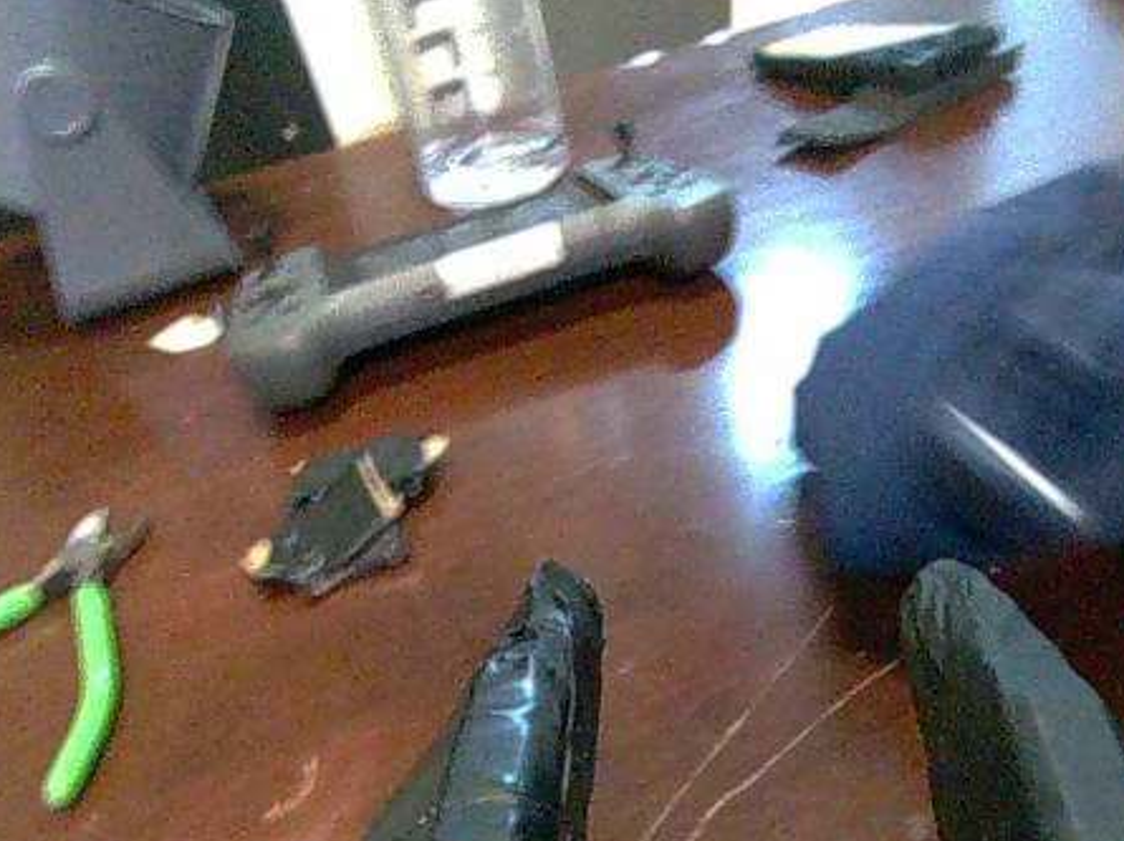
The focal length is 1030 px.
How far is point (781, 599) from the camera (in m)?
0.28
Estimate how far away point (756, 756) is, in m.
0.24
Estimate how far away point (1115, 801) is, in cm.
7.1
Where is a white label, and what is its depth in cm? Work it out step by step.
Pixel: (468, 271)
Edge pixels: (442, 280), (561, 240)
Size in pixels = sqrt((561 - 442)**2 + (280 - 240)**2) = 126 px
Physical size ~ 4.8 cm
Depth = focal length * physical size / size in pixels = 1030 * 4.8 / 126 = 39.2 cm
